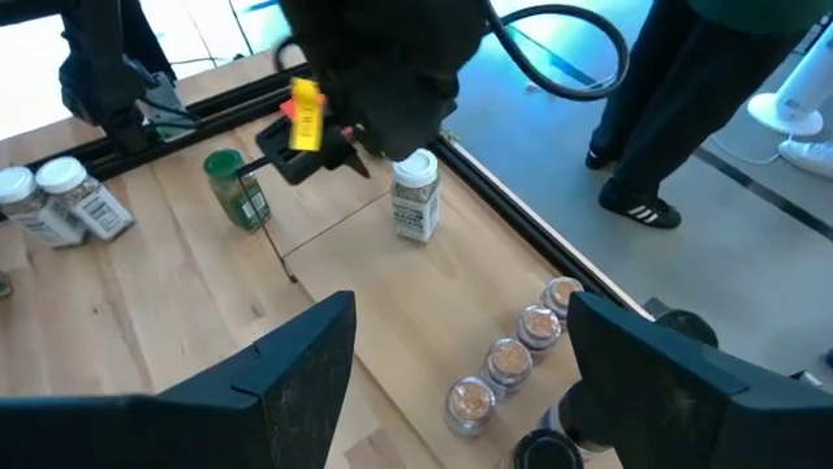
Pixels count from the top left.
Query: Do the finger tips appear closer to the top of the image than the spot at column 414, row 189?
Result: no
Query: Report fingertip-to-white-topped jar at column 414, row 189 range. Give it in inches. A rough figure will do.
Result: approximately 12 in
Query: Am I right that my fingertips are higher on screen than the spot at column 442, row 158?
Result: no
